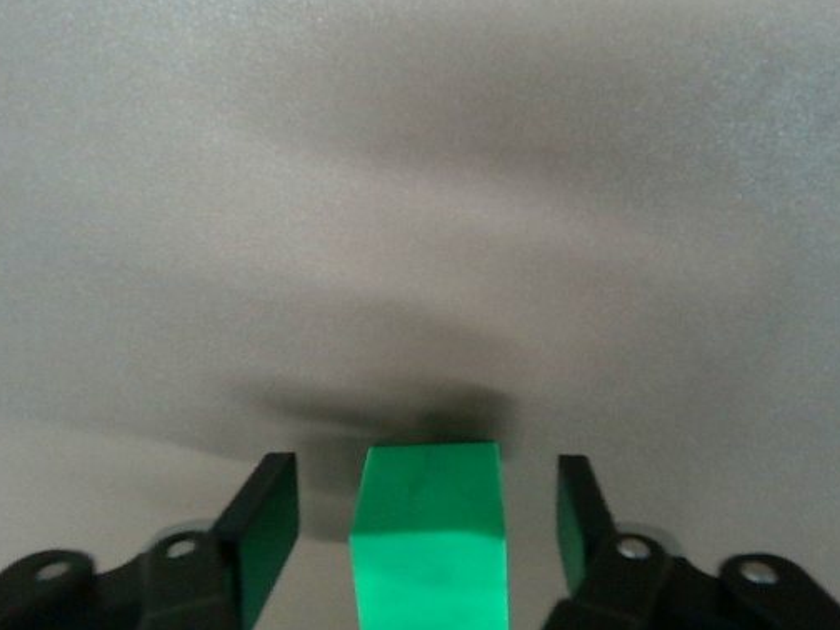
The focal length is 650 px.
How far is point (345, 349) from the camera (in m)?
0.166
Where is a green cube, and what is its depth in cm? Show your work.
Position in the image: (430, 525)
Edge pixels: (350, 549), (505, 544)
Size in pixels = √((505 − 350)² + (549 − 544)²) = 155 px
Real size ≈ 3.4 cm
Depth = focal length × real size / size in pixels = 650 × 3.4 / 155 = 14.3 cm
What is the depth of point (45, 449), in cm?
17.6
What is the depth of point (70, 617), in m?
0.100
